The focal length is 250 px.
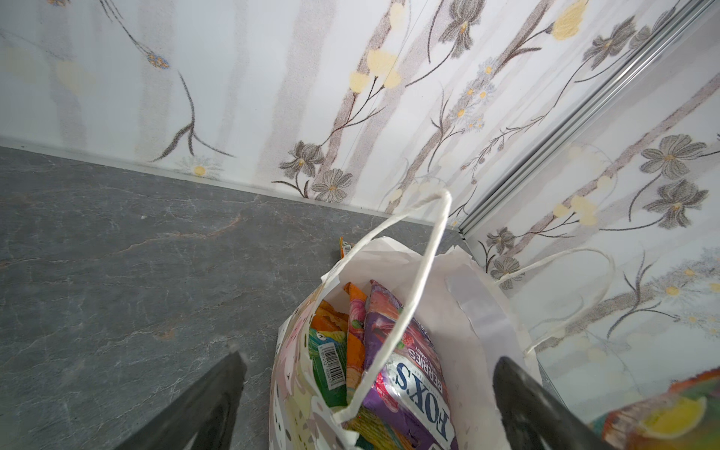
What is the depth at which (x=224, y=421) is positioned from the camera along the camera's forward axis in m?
0.083

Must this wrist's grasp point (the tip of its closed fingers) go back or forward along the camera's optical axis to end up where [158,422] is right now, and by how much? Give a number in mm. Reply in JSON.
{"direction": "back", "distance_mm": 32}

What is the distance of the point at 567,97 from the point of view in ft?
2.307

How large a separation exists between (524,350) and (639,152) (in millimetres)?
714

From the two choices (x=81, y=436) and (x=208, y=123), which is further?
(x=208, y=123)

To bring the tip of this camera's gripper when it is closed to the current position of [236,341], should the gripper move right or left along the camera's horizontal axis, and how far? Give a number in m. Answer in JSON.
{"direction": "left", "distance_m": 0.182}

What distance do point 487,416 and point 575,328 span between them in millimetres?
684

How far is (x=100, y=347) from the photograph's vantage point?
0.277m

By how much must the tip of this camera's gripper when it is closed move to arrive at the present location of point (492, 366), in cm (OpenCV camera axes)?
(13.0, 8.8, 16.6)

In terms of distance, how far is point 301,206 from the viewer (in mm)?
585

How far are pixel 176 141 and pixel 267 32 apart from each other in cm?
24.5

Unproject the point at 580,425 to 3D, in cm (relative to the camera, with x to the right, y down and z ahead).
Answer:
(5.3, 4.8, 6.3)

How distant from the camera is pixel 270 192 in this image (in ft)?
1.873

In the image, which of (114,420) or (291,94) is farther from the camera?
(291,94)

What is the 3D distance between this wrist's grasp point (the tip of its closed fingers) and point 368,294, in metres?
0.217

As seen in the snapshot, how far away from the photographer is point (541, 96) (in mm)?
677

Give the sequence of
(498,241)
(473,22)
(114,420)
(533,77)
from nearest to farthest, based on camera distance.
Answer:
(114,420) < (473,22) < (533,77) < (498,241)

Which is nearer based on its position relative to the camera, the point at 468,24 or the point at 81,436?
the point at 81,436

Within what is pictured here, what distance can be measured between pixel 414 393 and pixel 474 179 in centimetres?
75.7

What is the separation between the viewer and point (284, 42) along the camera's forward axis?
0.408 metres

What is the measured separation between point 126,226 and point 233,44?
0.986 feet

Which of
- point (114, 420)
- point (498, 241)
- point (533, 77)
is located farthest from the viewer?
point (498, 241)

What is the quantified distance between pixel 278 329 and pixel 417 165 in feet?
1.716

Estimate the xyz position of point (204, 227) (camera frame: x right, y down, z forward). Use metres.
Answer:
(-0.278, 0.008, 0.426)

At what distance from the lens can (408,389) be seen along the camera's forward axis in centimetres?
20.8

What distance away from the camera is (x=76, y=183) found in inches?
14.44

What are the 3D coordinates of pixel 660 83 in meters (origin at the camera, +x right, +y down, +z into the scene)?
(0.727, -0.325, 0.624)
